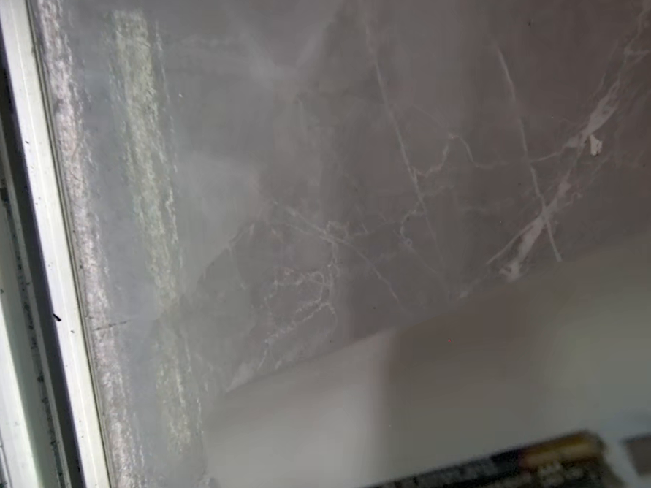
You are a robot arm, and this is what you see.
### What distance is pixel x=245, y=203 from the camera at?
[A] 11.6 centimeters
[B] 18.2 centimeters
B

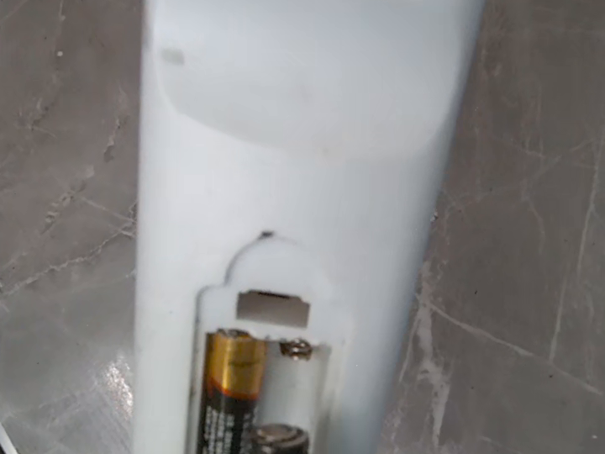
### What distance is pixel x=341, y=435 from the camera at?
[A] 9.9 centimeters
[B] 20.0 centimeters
A

